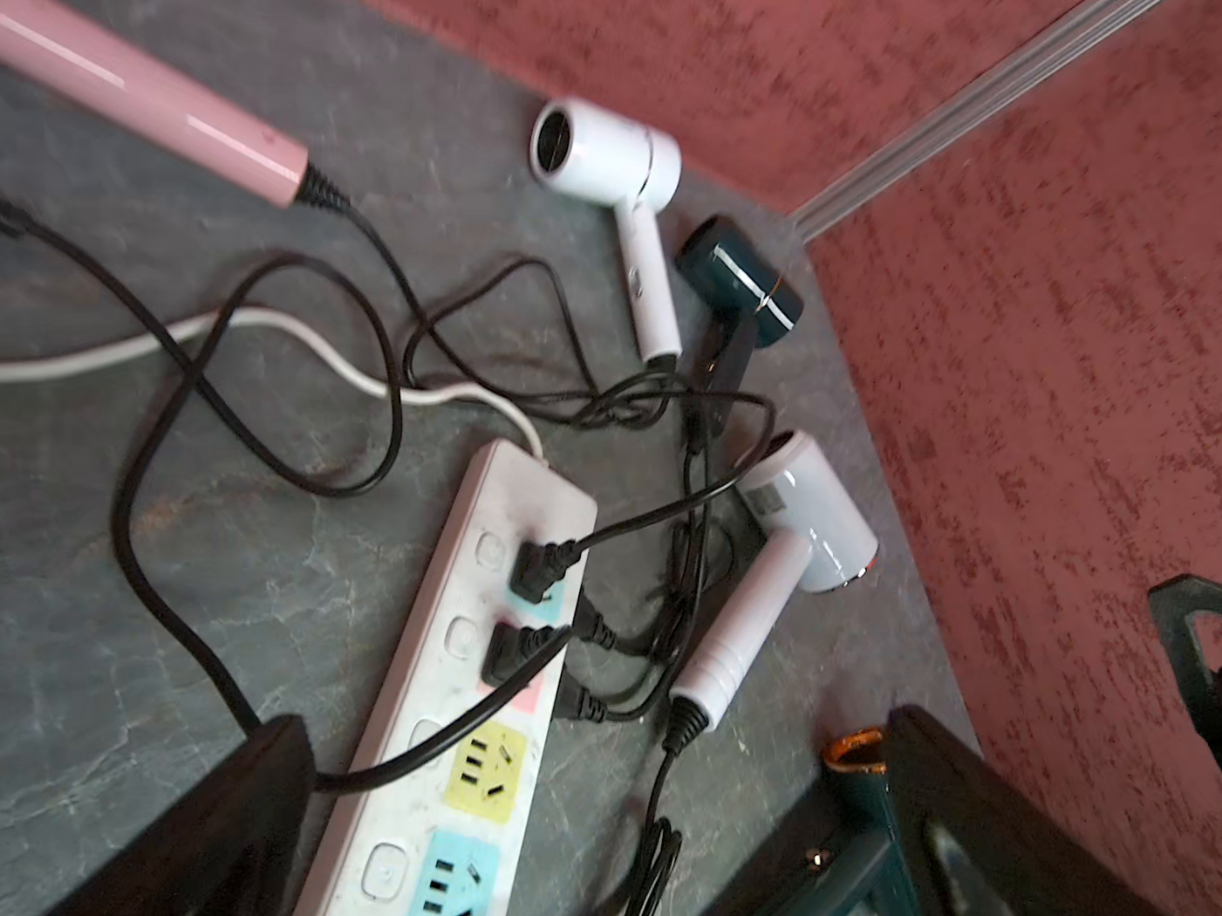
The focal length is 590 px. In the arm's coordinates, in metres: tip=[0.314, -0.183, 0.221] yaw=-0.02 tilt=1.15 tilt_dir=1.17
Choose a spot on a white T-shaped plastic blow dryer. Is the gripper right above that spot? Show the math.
White T-shaped plastic blow dryer: at (605, 158)
Where the gripper would land: (262, 768)
Error right in the picture: about 0.128 m
Error up in the picture: about 0.387 m
Picture right, in the arm's axes = (cos(yaw), sin(yaw)) = (cos(-0.02), sin(-0.02)) = (1.000, -0.020)
Picture up, in the arm's axes = (-sin(yaw), cos(yaw)) = (0.020, 1.000)
Move = error right * picture right + error up * picture up = 0.128 * (1.000, -0.020) + 0.387 * (0.020, 1.000) = (0.136, 0.384) m
New position = tip + move = (0.314, -0.183) + (0.136, 0.384) = (0.450, 0.201) m
Length of the move = sqrt(0.136^2 + 0.384^2) = 0.407 m
Lined up (within 0.02 m)? 0.407 >= 0.02, so no
